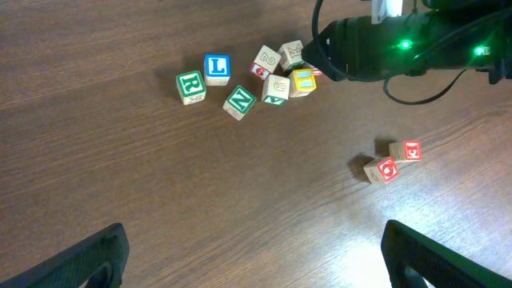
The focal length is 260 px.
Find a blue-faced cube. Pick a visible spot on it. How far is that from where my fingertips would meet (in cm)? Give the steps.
Where the fingertips would meet: pixel (253, 236), depth ≈ 9.5 cm
Blue-faced cube: pixel (218, 70), depth ≈ 33.2 cm
Forward = object depth - fingertip depth = 33.2 - 9.5 = 23.7 cm
Right of the fingertips ≈ -4.8 cm
Down from the fingertips ≈ -12.8 cm
Distance = sqrt(forward^2 + right^2 + down^2) = sqrt(23.7^2 + (-4.8)^2 + (-12.8)^2) = 27.4 cm
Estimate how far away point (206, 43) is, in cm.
36.7
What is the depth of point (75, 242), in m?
0.289
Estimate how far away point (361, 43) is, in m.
0.275
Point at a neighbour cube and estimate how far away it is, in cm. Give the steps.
Pixel: (190, 85)
Opposite edges: (186, 73), (196, 102)
Span in pixels = sqrt((196 - 186)^2 + (102 - 73)^2) = 31 px
Real span ≈ 3.7 cm
Distance from the camera = focal length * real span / span in pixels = 260 * 3.7 / 31 = 31.0 cm
